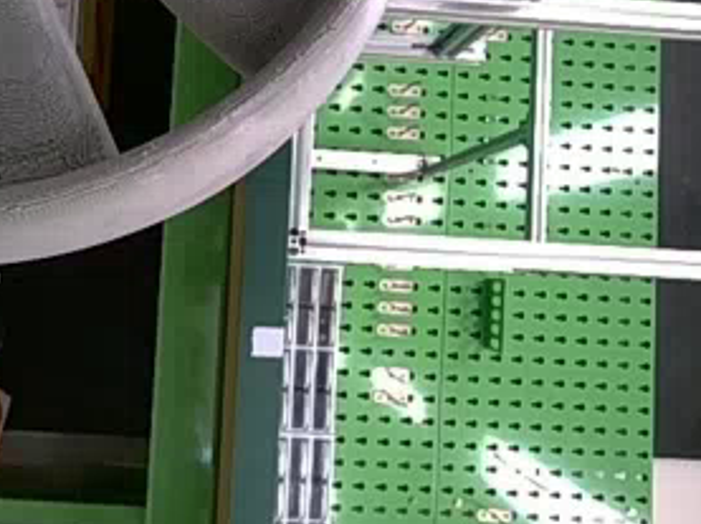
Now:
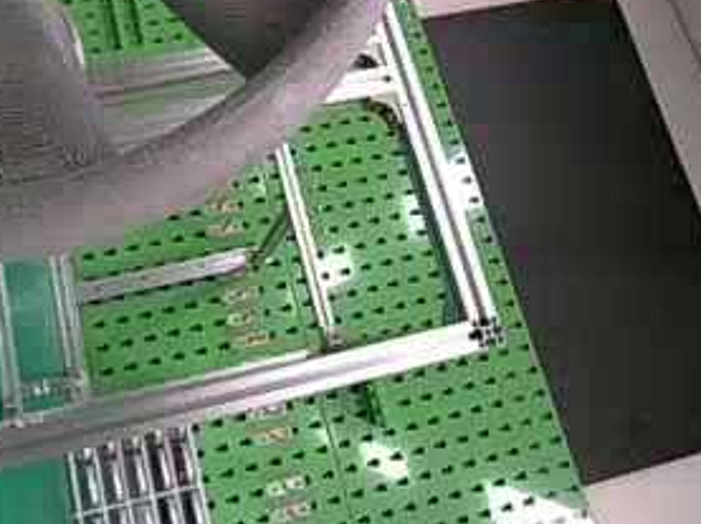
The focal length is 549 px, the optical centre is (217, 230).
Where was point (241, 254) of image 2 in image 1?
[412, 161]
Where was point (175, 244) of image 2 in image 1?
[351, 134]
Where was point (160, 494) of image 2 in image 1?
[301, 347]
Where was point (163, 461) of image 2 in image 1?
[310, 321]
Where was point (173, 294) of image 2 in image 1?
[339, 180]
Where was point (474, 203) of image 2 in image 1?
[647, 176]
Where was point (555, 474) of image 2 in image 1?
[632, 438]
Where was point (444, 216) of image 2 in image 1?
out of view
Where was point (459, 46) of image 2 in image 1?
hidden
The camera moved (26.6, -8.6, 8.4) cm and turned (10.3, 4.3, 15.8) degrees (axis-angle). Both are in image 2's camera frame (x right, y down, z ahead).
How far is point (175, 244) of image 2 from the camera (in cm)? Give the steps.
Same point in image 1: (351, 134)
Lens distortion: small
Corrected for the turn = (351, 134) rotated by (-10.3, -4.3, -15.8) degrees = (290, 207)
Parallax in x = 290 − 175 = 115 px
Pixels from centre = 290 − 217 = 73 px
Depth = (focal length × move right − pixels from centre × move ahead) / parallax = (549 × 26.6 − 73 × 8.4) / 115 = (14603.4 − 613.2) / 115 = 13990.2 / 115 = 121.7 cm
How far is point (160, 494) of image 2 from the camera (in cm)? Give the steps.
Same point in image 1: (301, 347)
Lens distortion: small
Corrected for the turn = (301, 347) rotated by (-10.3, -4.3, -15.8) degrees = (307, 429)
Parallax in x = 307 − 160 = 147 px
Pixels from centre = 307 − 217 = 90 px
Depth = (focal length × move right − pixels from centre × move ahead) / parallax = (549 × 26.6 − 90 × 8.4) / 147 = (14603.4 − 756) / 147 = 13847.4 / 147 = 94.2 cm
